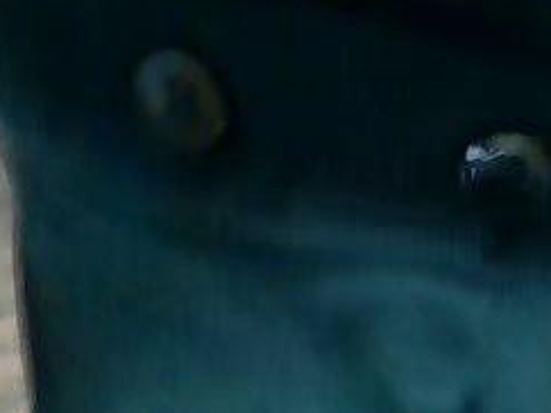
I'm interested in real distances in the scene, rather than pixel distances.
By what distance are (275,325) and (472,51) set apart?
5.5 cm

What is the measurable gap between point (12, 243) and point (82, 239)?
0.042m

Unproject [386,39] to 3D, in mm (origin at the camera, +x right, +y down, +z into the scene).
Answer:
(18, -26, 118)

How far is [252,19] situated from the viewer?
11.7 centimetres

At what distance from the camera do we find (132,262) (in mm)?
120

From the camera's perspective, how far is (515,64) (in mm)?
121

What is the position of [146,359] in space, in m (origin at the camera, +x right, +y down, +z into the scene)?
(-0.021, 0.026, 0.124)

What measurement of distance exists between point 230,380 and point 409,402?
0.109 feet

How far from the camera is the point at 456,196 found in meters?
0.118

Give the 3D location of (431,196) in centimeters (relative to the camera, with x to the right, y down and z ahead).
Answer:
(2.5, -0.2, 11.7)

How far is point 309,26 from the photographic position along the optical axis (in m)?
0.118

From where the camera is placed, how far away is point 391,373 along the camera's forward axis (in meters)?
0.128

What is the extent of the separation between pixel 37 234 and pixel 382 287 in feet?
0.185

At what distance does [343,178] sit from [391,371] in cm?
3.7

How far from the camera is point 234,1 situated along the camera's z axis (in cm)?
11.7

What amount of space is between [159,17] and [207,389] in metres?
0.060

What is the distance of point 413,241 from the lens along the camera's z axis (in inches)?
4.63

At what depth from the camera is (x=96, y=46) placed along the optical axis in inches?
4.66
